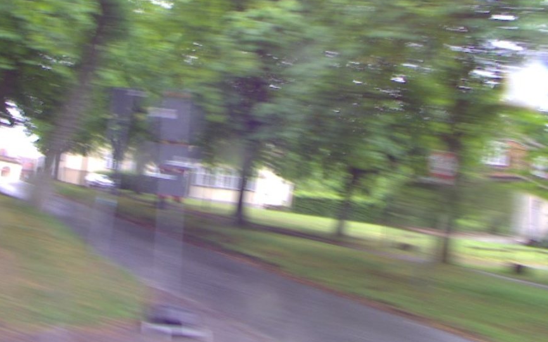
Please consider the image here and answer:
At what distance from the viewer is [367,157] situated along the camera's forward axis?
22.8m

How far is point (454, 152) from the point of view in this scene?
16.3 m

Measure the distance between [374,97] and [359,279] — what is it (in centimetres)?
483

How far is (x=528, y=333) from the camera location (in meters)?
11.6

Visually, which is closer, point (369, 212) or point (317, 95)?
point (317, 95)

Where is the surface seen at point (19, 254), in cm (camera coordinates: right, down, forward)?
(-349, 109, 814)

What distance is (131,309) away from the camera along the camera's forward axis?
8313 millimetres

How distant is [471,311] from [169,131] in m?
7.59

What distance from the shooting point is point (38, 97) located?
89.7 feet

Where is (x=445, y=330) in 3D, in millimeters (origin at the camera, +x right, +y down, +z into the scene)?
(3033, 2794, 11770)

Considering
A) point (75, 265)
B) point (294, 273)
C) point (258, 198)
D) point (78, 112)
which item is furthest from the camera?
point (258, 198)

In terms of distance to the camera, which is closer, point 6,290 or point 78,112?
point 6,290

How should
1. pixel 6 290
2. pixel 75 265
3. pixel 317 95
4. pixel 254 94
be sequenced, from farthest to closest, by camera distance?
pixel 254 94, pixel 317 95, pixel 75 265, pixel 6 290

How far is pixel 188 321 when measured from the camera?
7466 millimetres

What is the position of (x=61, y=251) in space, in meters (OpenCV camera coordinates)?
(-3.18, 1.16, 8.95)

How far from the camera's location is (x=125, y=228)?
23.8 metres

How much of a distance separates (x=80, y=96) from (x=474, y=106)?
1058 cm

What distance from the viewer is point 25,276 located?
7618 mm

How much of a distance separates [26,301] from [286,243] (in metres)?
13.0

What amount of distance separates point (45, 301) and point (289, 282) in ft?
28.1

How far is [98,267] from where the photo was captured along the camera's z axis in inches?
380

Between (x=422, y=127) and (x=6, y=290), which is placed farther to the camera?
(x=422, y=127)

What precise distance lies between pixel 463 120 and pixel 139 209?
18733mm
